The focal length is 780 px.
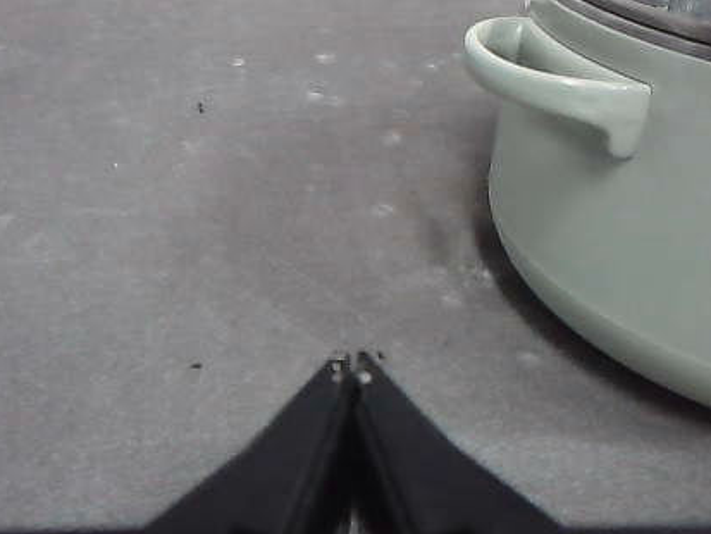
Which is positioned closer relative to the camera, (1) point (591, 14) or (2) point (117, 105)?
(1) point (591, 14)

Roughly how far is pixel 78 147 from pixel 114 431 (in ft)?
0.761

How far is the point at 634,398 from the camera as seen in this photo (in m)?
0.298

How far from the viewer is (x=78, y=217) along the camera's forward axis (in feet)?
1.296

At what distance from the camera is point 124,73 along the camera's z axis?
1.812 feet

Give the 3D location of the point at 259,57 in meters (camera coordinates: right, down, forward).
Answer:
(-0.073, -0.158, 0.580)

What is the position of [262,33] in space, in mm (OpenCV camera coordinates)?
(-75, -189, 621)

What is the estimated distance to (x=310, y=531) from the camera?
92 millimetres

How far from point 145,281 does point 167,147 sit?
0.133 m

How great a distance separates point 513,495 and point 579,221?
200mm

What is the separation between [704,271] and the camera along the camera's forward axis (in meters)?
0.244

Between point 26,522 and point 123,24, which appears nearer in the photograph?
point 26,522

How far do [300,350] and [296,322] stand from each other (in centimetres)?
1.8

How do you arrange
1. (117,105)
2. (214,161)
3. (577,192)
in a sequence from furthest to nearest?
1. (117,105)
2. (214,161)
3. (577,192)

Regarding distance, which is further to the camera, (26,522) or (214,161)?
(214,161)

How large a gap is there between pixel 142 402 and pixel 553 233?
0.542 ft

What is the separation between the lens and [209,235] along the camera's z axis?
0.385 metres

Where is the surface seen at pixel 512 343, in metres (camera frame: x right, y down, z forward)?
(0.064, 0.031, 0.322)

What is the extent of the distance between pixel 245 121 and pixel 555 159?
26.4cm

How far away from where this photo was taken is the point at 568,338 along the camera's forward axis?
0.324 metres

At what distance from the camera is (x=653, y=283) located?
259 mm

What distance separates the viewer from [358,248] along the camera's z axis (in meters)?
0.377

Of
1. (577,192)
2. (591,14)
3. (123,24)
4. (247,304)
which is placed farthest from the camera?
(123,24)
